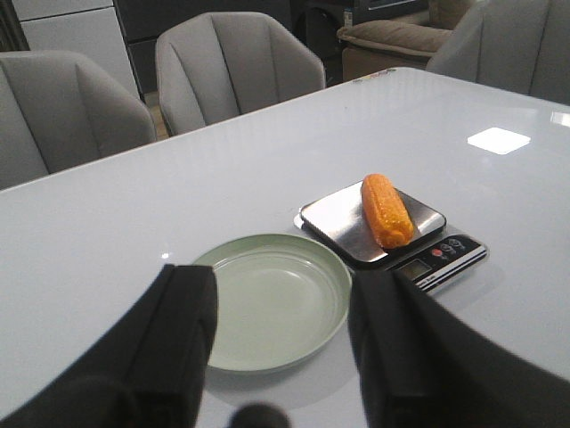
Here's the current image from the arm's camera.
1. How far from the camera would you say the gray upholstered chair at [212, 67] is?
1234 millimetres.
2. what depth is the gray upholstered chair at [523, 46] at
1126 millimetres.
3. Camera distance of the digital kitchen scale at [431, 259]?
489 millimetres.
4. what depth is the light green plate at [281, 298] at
482 millimetres.
